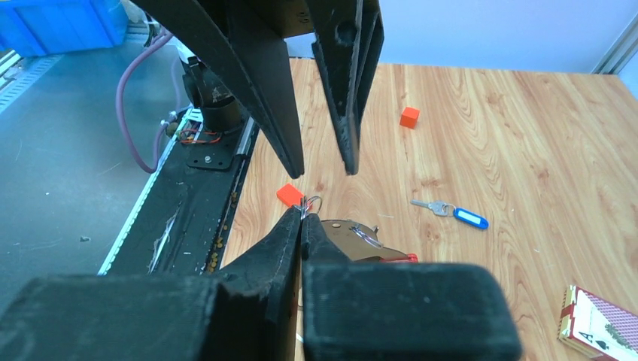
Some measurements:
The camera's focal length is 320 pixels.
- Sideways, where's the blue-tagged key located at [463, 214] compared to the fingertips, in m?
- The TCP must translate sideways to align with the blue-tagged key located at [463, 214], by 0.211 m right.
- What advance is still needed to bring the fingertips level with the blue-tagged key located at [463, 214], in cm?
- The fingertips would draw even with the blue-tagged key located at [463, 214] after a forward move of 16.7 cm.
